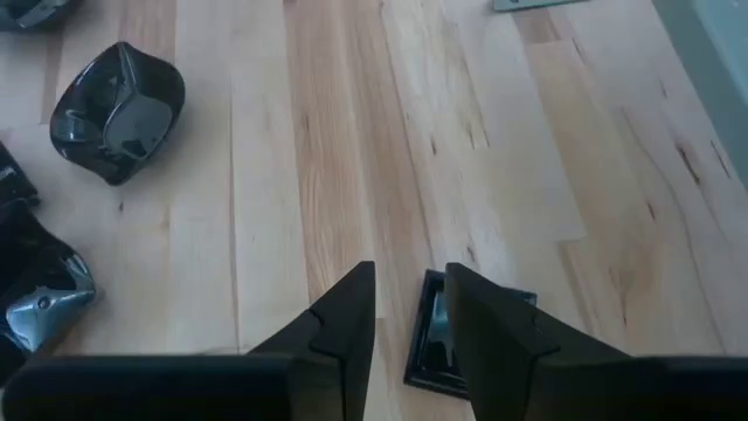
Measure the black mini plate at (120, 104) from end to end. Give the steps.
Physical size ≈ 8.9 cm
Opposite edges: (85, 167), (149, 57)
Size in the image = √((149 - 85)² + (167 - 57)²) = 127 px
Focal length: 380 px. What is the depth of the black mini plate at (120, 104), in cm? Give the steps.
Depth = focal length · physical size / size in the image = 380 · 8.9 / 127 = 26.6 cm
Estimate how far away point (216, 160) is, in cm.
26.1
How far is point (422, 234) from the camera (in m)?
0.238
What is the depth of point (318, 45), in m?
0.289
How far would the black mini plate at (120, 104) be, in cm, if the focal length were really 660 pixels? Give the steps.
Depth = focal length · physical size / size in the image = 660 · 8.9 / 127 = 46.3 cm
